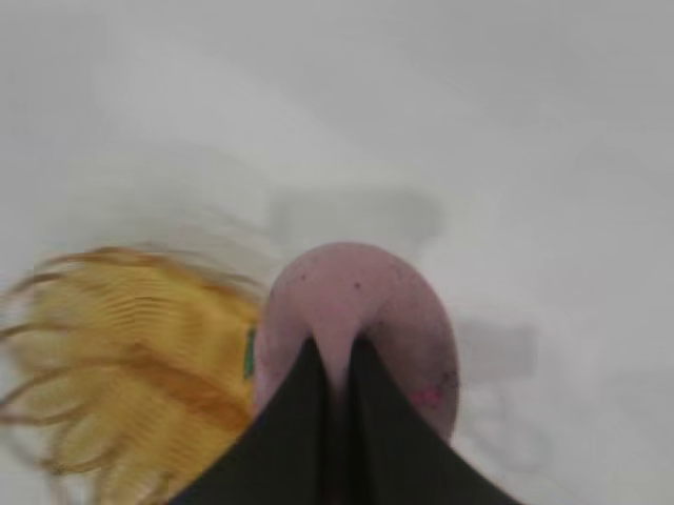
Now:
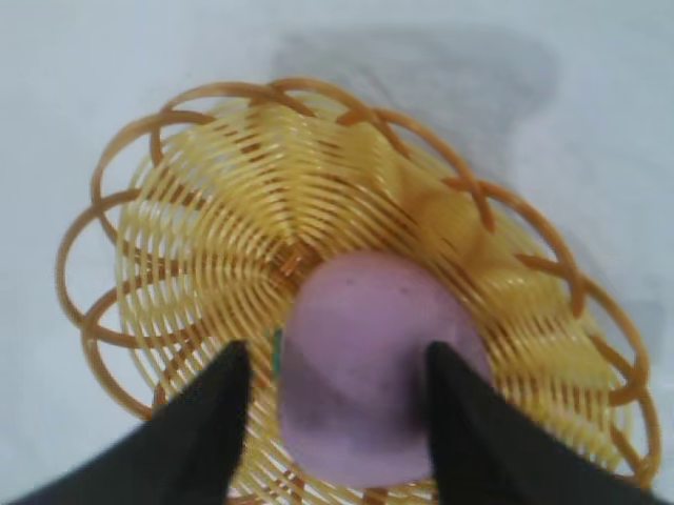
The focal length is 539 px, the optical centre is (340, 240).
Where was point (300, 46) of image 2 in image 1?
[149, 196]
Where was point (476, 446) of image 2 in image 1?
on the gripper
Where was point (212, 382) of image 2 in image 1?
on the gripper
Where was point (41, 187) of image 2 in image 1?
out of view
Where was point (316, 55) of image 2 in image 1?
[159, 200]
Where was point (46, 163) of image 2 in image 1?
out of view
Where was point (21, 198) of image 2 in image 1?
out of view
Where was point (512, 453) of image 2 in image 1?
on the gripper
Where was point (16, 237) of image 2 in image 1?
out of view
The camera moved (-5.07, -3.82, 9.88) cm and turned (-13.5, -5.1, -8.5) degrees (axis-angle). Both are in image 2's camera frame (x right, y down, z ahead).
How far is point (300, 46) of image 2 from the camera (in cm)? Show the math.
Match in image 1: (149, 196)
Lens distortion: small
Without the rotation = (149, 196) rotated by (13.5, 5.1, 8.5) degrees = (211, 41)
Parallax in x = 211 − 300 = -89 px
Pixels from centre = 211 − 340 = -129 px
Depth = (focal length × move right − pixels from centre × move ahead) ÷ parallax = (539 × (-5.07) − (-129) × 9.88) ÷ (-89) = (-2732.73 − (-1274.52)) ÷ (-89) = -1458.21 ÷ (-89) = 16.4 cm
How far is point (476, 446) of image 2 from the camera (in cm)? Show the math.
Match in image 1: it moves with the camera, so can't triangulate
Depth ≈ 8.7 cm
